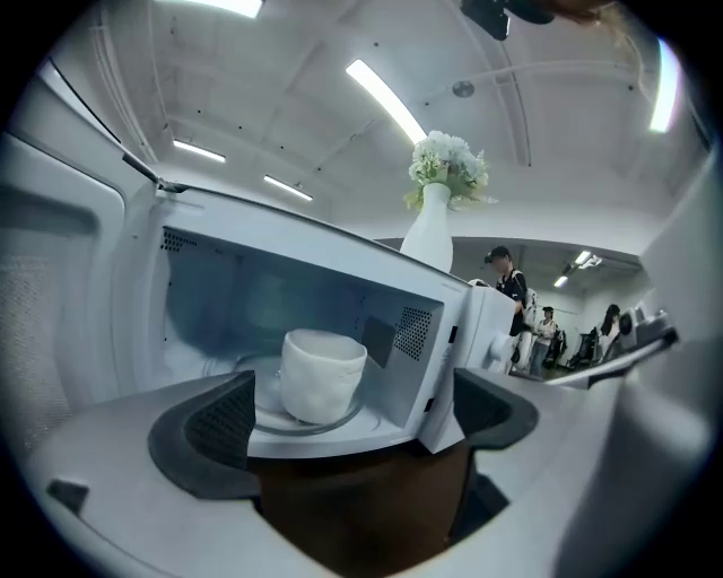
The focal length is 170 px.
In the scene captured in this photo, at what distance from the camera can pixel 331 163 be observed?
3555 mm

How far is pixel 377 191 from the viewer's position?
13.104 feet

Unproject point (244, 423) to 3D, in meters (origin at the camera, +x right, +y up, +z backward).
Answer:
(-0.069, -0.080, -0.074)

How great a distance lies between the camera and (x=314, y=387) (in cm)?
15.4

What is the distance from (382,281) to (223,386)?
137 mm

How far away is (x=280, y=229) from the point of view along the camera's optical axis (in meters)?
0.116

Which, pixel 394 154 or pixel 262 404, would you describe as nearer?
pixel 262 404

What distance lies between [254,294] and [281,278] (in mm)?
69

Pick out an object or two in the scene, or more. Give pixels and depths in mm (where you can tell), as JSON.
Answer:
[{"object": "glass turntable", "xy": [271, 416]}, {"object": "microwave", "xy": [338, 297], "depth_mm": 412}, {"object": "cup", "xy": [321, 371], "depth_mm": 154}]

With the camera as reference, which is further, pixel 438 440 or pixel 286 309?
pixel 286 309

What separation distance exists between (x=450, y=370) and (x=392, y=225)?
372.9cm

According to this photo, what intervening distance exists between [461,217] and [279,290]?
2984 mm

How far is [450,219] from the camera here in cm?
257.2

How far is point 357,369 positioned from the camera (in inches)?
6.90

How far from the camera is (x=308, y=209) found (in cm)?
491.5

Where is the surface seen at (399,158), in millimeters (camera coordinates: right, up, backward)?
(788, 2693, -2964)

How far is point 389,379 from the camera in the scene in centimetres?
23.9
